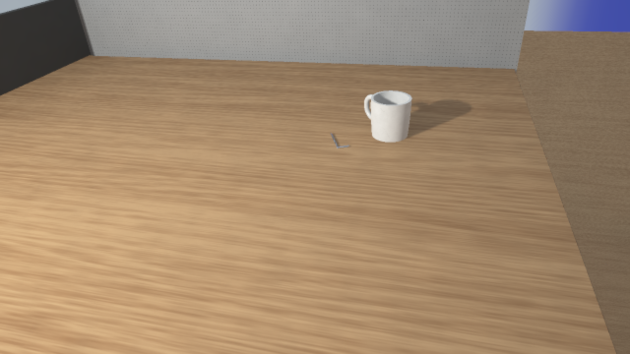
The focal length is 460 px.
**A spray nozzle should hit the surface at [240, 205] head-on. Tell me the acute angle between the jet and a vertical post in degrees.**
0

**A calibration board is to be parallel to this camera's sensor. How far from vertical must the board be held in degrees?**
31

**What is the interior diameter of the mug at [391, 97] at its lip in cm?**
6.7

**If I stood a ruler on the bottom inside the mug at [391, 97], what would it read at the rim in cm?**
7.0

